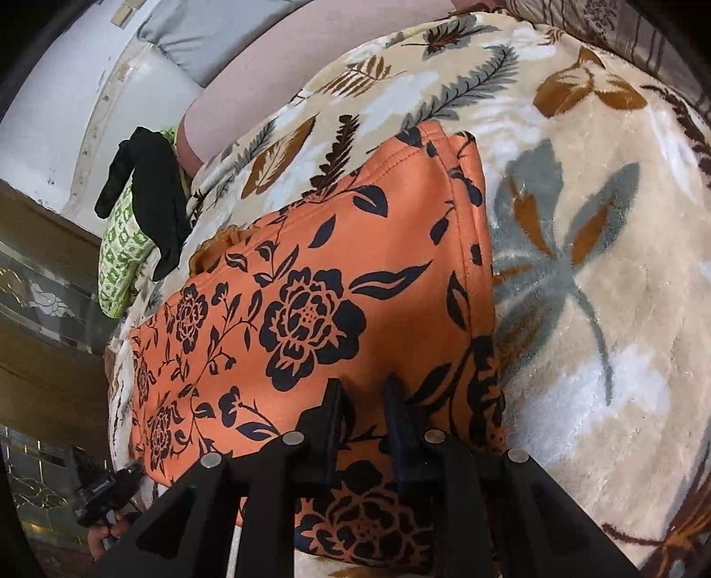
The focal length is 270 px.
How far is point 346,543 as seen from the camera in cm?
9.2

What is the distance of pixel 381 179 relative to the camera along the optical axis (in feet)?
0.469

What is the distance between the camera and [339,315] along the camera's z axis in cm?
13.5

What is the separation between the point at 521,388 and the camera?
9.5 cm

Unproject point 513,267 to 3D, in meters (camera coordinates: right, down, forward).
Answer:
(0.072, -0.021, 0.114)

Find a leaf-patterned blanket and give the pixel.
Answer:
(599, 266)

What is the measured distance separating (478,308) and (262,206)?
0.286m

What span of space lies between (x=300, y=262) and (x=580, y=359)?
0.524 ft

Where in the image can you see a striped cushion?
[644,35]

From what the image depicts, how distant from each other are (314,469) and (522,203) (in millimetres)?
152

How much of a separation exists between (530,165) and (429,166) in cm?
6.5

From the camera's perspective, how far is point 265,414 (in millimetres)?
138

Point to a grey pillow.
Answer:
[200, 35]

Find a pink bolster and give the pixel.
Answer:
(276, 75)

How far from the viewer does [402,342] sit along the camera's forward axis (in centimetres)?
11.4

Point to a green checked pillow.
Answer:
[119, 248]

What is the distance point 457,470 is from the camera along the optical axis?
0.202ft

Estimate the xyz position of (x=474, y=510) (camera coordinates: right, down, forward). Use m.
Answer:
(0.026, 0.046, 0.047)

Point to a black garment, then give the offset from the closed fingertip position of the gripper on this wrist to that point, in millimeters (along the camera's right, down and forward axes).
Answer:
(150, 195), offset (-478, -302, 315)

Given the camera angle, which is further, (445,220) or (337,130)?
(337,130)

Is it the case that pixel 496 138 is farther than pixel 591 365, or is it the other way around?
pixel 496 138

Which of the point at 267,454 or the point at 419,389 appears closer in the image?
the point at 267,454

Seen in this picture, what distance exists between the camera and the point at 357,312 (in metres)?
0.129
